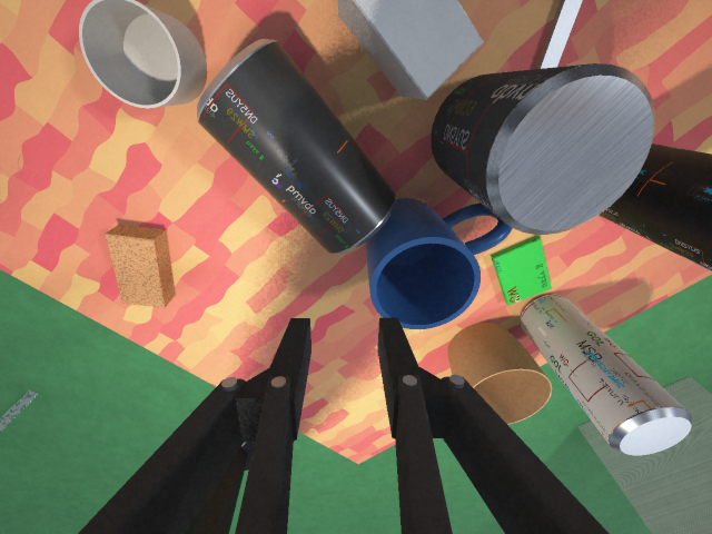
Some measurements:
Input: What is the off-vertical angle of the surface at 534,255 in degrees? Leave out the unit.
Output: 90
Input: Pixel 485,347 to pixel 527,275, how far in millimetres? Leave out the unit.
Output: 79
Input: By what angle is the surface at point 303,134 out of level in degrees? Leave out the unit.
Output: 27
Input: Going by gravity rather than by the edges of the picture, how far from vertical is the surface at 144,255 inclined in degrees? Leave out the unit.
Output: 90
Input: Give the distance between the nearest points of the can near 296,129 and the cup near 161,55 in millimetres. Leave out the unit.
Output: 15
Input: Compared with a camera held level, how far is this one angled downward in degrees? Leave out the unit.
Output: 60
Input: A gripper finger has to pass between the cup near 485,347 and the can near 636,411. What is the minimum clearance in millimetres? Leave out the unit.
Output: 8
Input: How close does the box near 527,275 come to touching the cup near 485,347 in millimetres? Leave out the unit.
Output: 27
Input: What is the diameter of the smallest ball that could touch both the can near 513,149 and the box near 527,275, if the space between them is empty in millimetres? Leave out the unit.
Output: 72
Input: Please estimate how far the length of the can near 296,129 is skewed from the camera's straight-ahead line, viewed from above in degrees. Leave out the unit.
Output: 36
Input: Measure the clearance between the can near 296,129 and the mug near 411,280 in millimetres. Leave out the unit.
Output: 6
